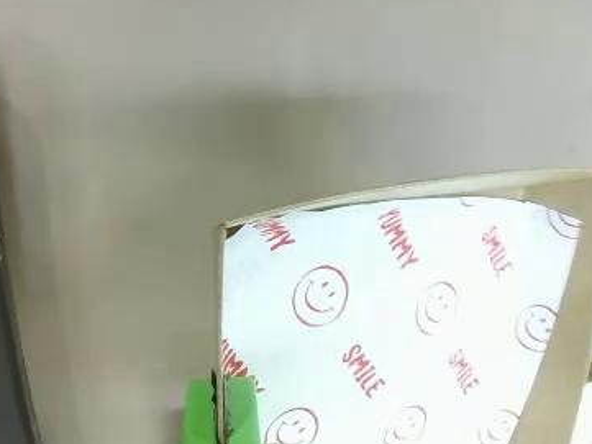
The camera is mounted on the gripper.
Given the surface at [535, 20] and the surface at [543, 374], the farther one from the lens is the surface at [535, 20].
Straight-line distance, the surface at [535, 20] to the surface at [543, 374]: 22.7 centimetres.
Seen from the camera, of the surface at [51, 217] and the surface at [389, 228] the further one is the surface at [51, 217].
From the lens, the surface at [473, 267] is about 18.0 centimetres away.
